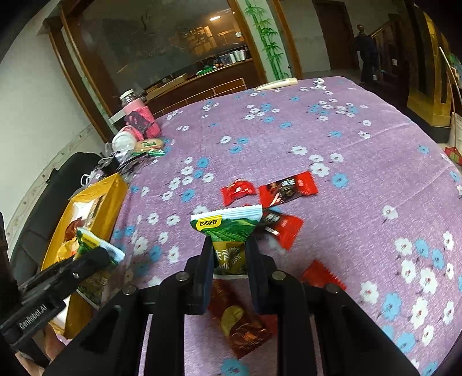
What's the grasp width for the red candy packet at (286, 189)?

about 2.4 centimeters

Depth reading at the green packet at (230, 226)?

about 11.6 centimeters

